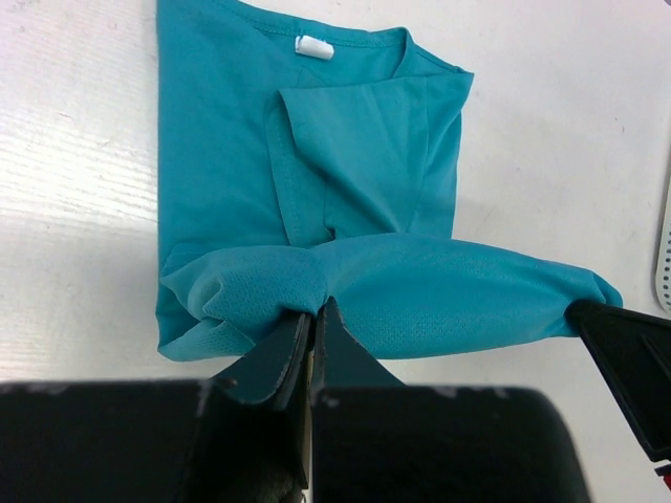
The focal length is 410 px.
Prompt: Say the depth of the spot at pixel (481, 409). Report lengths in m. Digits only.
Response: 0.031

Prompt: Say the depth of the spot at pixel (376, 244). Report lengths in m. Digits only.
Response: 0.174

Prompt: Say the depth of the spot at pixel (45, 363). Report lengths in m. Digits only.
Response: 0.241

Prompt: Say the depth of the spot at pixel (139, 357). Report lengths in m. Digits only.
Response: 0.264

